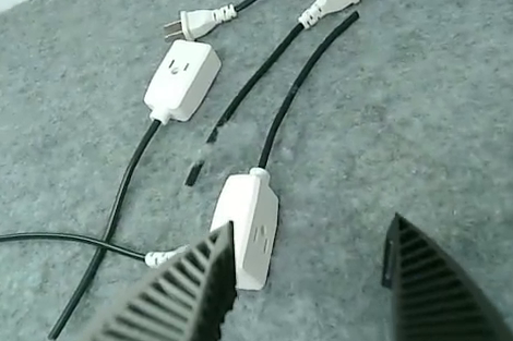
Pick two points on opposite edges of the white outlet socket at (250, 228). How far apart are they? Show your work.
Real span ≈ 3.3 cm
Opposite edges: (211, 221), (276, 234)
Apparent span = √((276 - 211)² + (234 - 221)²) = 66 px
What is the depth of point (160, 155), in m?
0.299
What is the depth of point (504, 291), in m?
0.200
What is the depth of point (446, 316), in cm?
8.9
